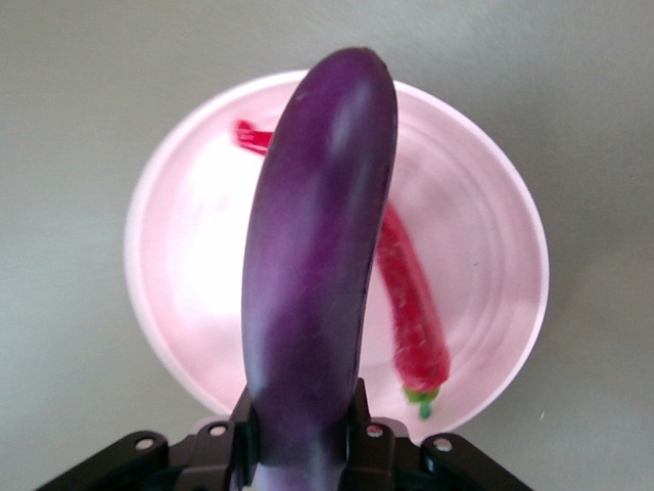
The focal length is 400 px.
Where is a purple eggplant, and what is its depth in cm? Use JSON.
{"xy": [321, 194], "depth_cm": 9.3}
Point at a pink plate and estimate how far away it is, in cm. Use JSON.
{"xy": [464, 204], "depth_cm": 17.3}
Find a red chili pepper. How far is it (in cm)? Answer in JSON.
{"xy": [421, 357], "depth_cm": 19.3}
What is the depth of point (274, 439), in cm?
12.2
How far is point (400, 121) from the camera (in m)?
0.166
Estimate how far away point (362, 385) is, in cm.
15.1
